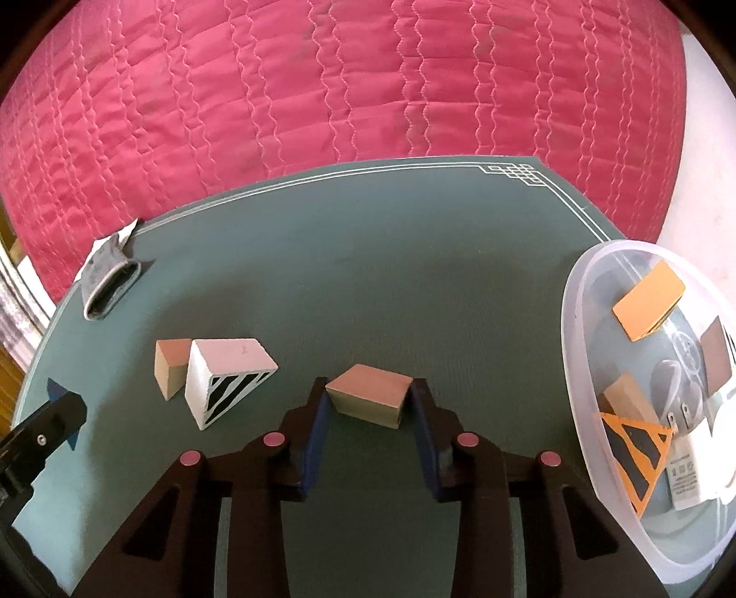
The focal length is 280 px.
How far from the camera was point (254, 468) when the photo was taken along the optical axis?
65 millimetres

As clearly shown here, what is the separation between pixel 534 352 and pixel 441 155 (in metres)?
0.32

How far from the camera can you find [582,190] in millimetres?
359

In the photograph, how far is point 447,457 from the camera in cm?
7.3

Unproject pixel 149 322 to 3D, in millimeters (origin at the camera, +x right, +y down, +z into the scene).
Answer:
(-184, 10, 186)

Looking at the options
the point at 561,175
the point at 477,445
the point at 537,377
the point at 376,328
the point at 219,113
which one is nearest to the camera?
the point at 477,445

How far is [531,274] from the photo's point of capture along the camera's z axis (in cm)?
17.2

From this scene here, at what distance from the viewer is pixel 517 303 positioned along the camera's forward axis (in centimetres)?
15.8

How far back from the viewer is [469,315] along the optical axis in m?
0.16

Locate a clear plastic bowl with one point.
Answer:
(580,322)

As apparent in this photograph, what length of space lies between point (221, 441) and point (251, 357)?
49 millimetres

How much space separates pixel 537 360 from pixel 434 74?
1.150 feet

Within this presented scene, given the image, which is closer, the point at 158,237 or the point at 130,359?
the point at 130,359

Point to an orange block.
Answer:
(649, 299)

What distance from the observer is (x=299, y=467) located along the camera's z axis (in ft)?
0.23

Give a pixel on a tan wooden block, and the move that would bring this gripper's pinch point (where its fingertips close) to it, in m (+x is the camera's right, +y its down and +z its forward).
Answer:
(368,400), offset (-0.001, -0.002, -0.022)

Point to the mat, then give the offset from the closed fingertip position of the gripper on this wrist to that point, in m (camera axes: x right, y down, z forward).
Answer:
(368,285), offset (-0.001, -0.053, 0.053)

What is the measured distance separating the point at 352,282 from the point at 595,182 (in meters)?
0.49

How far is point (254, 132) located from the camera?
11.75 inches

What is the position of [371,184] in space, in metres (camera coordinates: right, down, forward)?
(0.003, -0.136, 0.283)

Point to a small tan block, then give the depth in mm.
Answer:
(171,366), 132 mm

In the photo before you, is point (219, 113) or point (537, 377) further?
point (219, 113)
